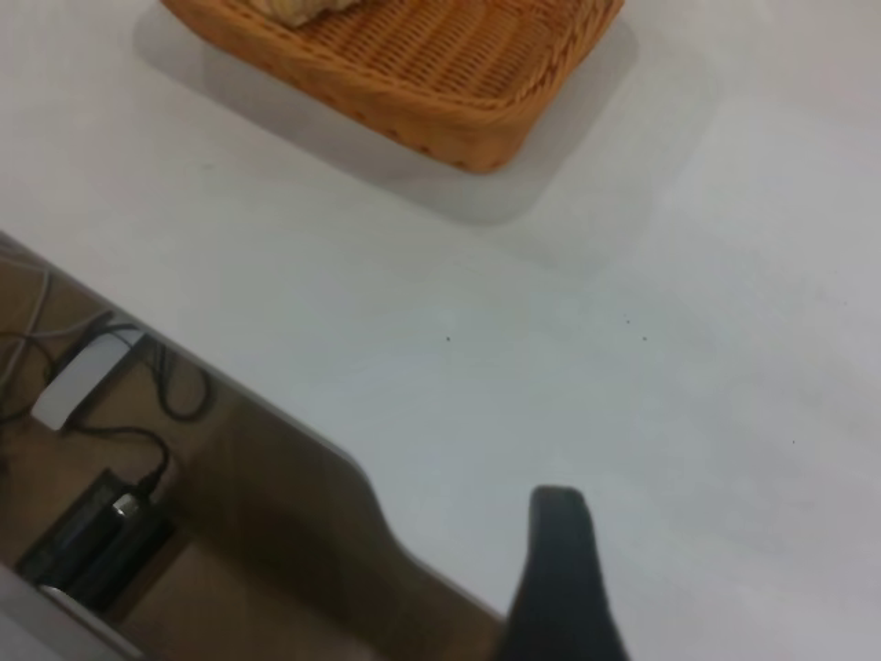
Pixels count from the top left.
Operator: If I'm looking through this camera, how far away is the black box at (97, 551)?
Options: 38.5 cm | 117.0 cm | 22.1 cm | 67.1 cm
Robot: 117.0 cm
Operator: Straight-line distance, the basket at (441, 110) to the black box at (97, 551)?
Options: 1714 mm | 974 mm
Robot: 974 mm
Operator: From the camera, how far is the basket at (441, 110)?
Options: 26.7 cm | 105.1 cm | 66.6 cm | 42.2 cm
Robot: 42.2 cm
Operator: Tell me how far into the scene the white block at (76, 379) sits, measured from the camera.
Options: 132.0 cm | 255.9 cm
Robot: 132.0 cm
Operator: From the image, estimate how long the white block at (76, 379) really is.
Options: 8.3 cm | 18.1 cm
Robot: 18.1 cm
